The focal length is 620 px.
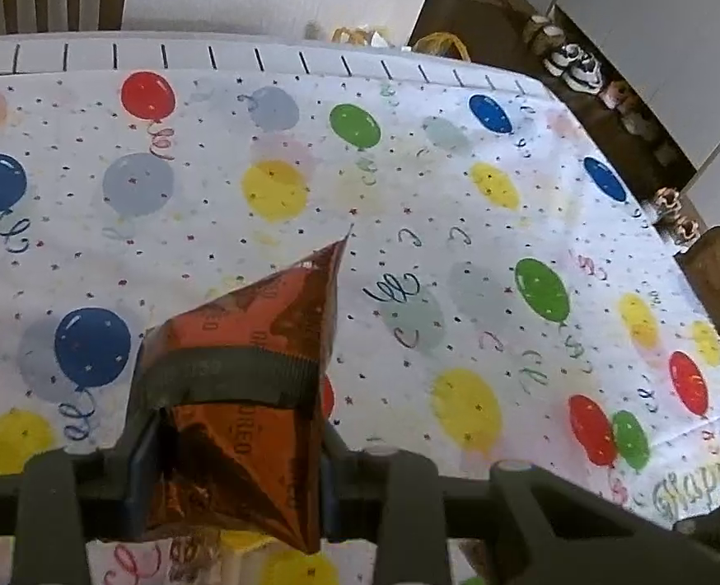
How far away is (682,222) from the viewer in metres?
1.807

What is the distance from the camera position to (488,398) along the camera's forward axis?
13.46 inches

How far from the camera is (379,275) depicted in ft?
1.201

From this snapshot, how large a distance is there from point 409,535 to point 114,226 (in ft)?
0.960

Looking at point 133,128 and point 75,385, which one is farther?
point 133,128

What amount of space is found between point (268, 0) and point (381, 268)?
0.924 metres

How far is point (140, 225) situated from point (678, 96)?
2093 millimetres

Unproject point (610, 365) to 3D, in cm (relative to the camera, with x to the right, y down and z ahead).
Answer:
(17.2, 4.9, 39.2)

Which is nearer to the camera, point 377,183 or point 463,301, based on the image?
point 463,301

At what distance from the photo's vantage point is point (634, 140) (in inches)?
85.30

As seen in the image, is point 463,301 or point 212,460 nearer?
point 212,460

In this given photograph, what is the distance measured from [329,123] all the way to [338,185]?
6.3 centimetres

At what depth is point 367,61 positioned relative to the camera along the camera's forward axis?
498 millimetres

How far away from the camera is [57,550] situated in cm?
6.4

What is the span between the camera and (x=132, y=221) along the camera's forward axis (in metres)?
0.328

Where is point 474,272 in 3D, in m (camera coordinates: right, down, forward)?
(0.074, -0.013, 0.395)

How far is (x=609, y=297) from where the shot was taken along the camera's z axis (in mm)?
430

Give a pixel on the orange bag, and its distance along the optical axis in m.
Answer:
[248,380], 0.123 m
